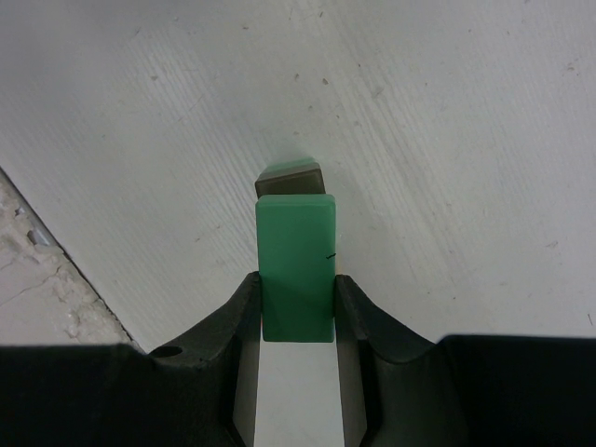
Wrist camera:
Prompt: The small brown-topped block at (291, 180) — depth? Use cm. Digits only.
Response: 15.3

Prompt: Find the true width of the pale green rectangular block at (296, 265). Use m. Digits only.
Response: 0.029

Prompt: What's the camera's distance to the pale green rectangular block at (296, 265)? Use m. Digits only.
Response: 0.139

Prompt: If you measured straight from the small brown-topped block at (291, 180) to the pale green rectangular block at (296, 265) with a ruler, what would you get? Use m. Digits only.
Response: 0.037

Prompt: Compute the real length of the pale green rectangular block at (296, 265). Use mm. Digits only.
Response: 59

